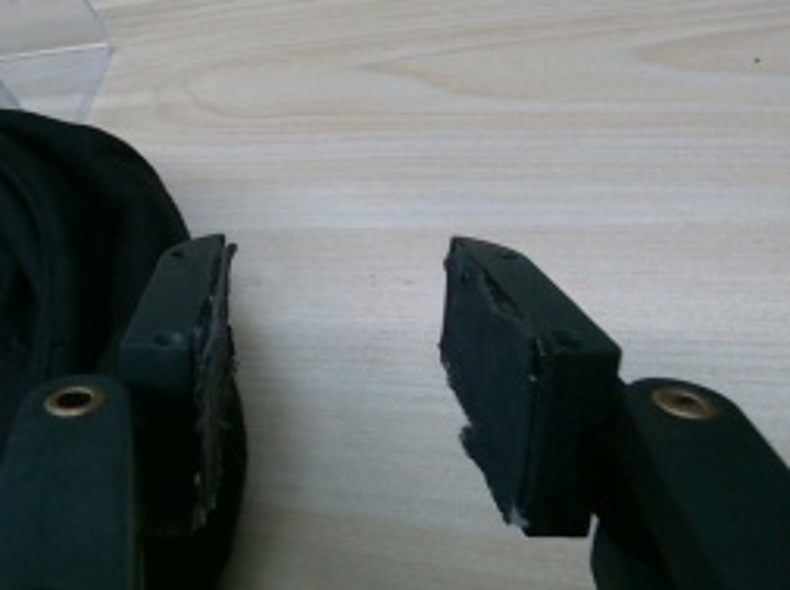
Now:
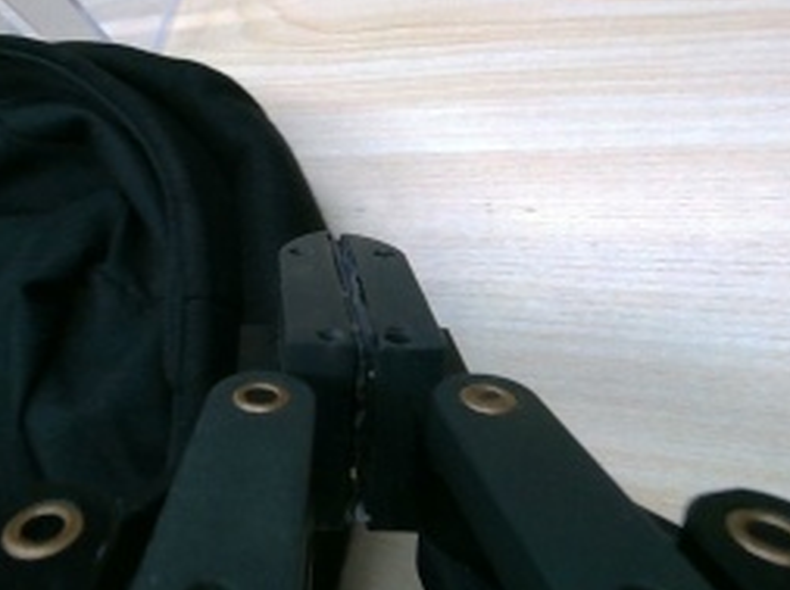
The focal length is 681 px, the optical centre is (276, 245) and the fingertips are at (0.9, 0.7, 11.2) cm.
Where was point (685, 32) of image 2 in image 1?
[543, 129]
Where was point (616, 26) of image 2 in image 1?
[487, 121]
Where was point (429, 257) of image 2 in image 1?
[317, 325]
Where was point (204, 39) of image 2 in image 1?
[121, 118]
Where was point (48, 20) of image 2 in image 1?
out of view
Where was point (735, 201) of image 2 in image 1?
[582, 275]
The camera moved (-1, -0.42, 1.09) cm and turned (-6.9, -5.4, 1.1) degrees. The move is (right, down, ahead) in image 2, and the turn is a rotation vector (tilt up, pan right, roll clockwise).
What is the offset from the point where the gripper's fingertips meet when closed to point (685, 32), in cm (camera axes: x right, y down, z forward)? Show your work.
Same point in image 1: (543, 129)
Lens distortion: small
Without the rotation = (543, 129) rotated by (6.9, 5.4, -1.1) degrees = (626, 29)
Disparity in x = 626 - 685 = -59 px
Pixels from centre = 626 - 276 = 350 px
Depth = (focal length * move right - pixels from centre * move ahead) / disparity = (681 * (-1) - 350 * 1.09) / (-59) = (-681 - 381.5) / (-59) = -1062.5 / (-59) = 18.0 cm
Right of the camera = (x - centre x) * depth / focal length = (685 - 276) * 18.0 / 681 = 10.8 cm
Down from the camera = (y - centre y) * depth / focal length = (32 - 245) * 18.0 / 681 = -5.6 cm
Offset = (right, down, depth) - fingertips = (10.8, -5.6, 18.0) - (0.9, 0.7, 11.2) = (9.9, -6.3, 6.8) cm
Between the fingers? no
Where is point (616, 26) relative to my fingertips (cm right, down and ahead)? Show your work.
Same point in image 1: (487, 121)
Lens distortion: small
Without the rotation = (487, 121) rotated by (6.9, 5.4, -1.1) degrees = (564, 23)
Disparity in x = 564 - 616 = -52 px
Pixels from centre = 564 - 276 = 288 px
Depth = (focal length * move right - pixels from centre * move ahead) / disparity = (681 * (-1) - 288 * 1.09) / (-52) = (-681 - 313.92) / (-52) = -994.92 / (-52) = 19.1 cm
Right of the camera = (x - centre x) * depth / focal length = (616 - 276) * 19.1 / 681 = 9.5 cm
Down from the camera = (y - centre y) * depth / focal length = (26 - 245) * 19.1 / 681 = -6.1 cm
Offset = (right, down, depth) - fingertips = (9.5, -6.1, 19.1) - (0.9, 0.7, 11.2) = (8.6, -6.8, 7.9) cm
Between the fingers? no
